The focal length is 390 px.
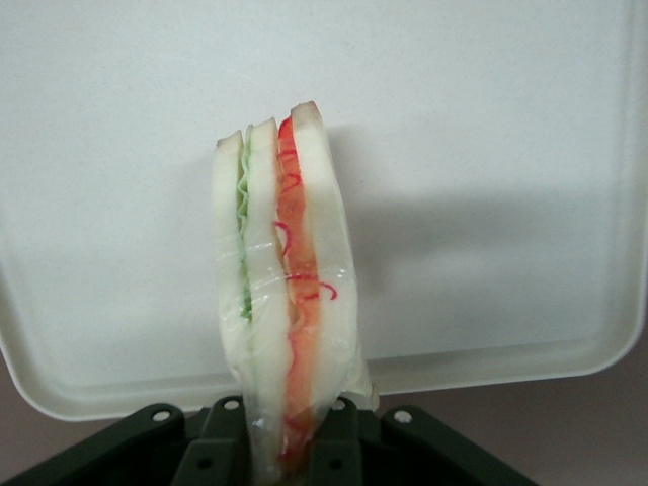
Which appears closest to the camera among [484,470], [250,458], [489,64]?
[484,470]

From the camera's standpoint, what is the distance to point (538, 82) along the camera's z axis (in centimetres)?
20.2

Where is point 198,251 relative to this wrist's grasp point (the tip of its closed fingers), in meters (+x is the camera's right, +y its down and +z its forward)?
(-0.063, -0.050, 0.067)

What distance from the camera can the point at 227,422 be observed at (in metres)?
0.109

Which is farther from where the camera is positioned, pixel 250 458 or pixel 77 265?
pixel 77 265

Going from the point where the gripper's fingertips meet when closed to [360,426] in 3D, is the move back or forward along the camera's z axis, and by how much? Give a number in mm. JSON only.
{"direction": "back", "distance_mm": 52}

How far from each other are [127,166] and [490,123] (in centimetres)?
20.0

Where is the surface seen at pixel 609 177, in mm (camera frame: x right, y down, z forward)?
(155, -39, 215)

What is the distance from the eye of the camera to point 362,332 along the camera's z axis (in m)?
0.241

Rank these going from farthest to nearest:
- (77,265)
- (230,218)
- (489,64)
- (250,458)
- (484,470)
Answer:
1. (77,265)
2. (489,64)
3. (230,218)
4. (250,458)
5. (484,470)

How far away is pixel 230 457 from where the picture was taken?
0.089 metres

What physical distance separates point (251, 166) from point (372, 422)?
0.304ft

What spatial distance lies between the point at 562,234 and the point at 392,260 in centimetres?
9.8

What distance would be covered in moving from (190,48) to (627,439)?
358 mm

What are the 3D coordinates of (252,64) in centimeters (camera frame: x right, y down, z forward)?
(-3.8, -9.5, 20.3)

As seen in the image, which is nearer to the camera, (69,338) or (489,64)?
(489,64)

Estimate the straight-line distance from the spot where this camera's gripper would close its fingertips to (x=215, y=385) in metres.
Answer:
0.115

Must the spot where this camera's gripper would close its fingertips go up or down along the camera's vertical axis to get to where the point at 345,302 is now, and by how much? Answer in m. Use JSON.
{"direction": "up", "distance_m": 0.036}

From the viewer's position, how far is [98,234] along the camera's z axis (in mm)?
230

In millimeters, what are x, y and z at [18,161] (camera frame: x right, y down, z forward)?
(-173, -49, 219)

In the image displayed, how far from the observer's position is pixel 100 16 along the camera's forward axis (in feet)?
0.650

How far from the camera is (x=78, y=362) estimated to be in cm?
25.3

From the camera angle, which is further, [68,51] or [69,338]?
[69,338]

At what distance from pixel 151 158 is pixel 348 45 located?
0.401ft

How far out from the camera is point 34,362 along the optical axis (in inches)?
9.94

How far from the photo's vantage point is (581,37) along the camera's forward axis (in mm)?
197

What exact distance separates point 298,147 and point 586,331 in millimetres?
215
